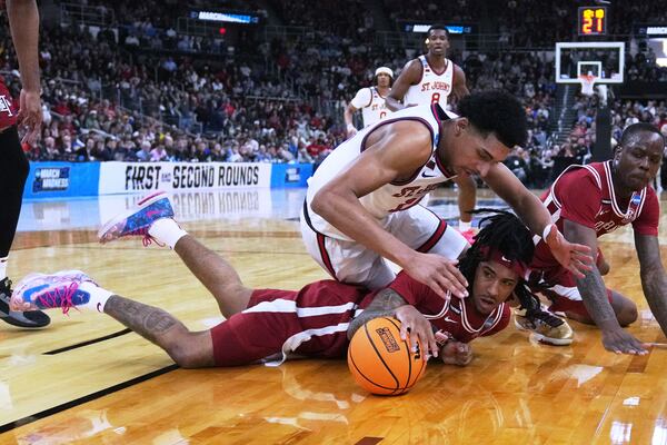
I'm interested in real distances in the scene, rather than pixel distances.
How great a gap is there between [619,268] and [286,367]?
4.23 m

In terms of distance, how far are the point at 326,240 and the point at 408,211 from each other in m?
0.53

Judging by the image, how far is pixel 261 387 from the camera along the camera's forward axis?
3.42 meters

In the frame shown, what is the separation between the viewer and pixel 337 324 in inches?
150

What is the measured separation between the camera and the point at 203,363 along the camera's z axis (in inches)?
147

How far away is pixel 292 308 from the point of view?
383cm

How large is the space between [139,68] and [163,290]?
23.3m

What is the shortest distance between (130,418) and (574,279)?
8.43 ft

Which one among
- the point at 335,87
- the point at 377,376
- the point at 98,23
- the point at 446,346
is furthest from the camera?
the point at 335,87

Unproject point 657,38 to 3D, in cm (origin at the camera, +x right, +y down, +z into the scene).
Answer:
(1455, -826, 3731)

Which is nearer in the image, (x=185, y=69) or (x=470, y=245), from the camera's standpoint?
(x=470, y=245)

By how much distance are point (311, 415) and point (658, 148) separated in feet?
7.57

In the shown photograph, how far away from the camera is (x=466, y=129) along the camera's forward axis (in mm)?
3459

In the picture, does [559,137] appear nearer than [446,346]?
No

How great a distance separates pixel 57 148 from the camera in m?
18.3

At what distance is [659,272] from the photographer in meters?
4.27

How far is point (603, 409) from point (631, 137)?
66.1 inches

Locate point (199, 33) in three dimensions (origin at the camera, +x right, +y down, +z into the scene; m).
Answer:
(-5.56, -7.81, 34.47)

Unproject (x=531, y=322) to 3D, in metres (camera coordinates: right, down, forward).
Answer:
(1.02, 0.51, 4.26)

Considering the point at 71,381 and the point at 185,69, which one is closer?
the point at 71,381

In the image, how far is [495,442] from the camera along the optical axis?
8.75ft

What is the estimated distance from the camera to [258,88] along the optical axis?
3109 centimetres

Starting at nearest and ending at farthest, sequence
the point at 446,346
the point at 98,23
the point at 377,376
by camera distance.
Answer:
the point at 377,376, the point at 446,346, the point at 98,23
